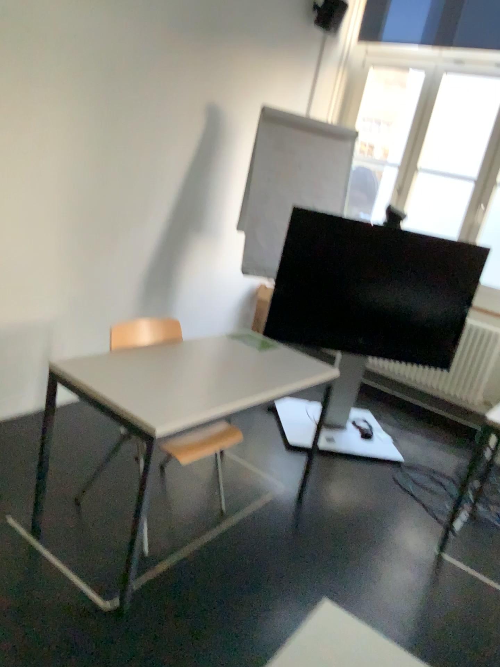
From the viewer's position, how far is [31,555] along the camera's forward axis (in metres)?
2.06

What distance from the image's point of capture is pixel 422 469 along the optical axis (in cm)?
340

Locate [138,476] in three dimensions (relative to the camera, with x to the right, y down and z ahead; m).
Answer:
(-0.42, 0.57, 2.09)

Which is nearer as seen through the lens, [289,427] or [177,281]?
[289,427]

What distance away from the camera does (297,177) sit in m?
3.72

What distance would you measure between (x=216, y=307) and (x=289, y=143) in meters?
1.33

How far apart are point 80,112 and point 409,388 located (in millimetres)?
3121

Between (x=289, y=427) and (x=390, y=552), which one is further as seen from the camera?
(x=289, y=427)

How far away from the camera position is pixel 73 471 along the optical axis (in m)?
2.59

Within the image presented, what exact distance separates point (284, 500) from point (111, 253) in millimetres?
1714

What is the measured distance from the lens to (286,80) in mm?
4090

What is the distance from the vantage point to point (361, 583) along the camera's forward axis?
90.6 inches

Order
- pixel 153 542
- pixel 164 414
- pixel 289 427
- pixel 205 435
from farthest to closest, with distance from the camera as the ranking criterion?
pixel 289 427 → pixel 205 435 → pixel 153 542 → pixel 164 414

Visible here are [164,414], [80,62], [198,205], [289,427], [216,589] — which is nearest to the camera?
[164,414]

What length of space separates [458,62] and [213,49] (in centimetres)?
199

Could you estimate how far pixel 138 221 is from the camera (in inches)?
132

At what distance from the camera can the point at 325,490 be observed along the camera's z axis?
2.95 metres

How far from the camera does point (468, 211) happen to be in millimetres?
4246

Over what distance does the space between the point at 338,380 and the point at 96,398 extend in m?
2.18

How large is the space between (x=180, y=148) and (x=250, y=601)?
8.43ft

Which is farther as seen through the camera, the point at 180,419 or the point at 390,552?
the point at 390,552

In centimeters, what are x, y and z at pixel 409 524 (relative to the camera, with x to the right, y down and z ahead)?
(81, 100, 279)

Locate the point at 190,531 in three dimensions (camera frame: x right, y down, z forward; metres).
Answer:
(-0.25, 0.88, 2.37)
